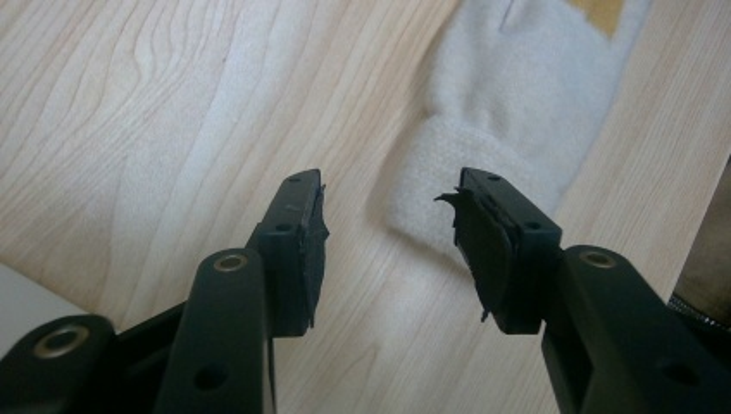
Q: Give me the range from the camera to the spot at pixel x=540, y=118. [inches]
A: Its depth is about 6.4 in.
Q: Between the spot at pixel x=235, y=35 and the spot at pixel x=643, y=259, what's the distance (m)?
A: roughly 0.233 m
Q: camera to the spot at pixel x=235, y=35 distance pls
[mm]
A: Roughly 172 mm.
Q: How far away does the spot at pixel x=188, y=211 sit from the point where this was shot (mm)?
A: 160 mm or so.
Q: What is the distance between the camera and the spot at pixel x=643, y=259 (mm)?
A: 195 mm from the camera.
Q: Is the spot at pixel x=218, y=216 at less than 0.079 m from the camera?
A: No.
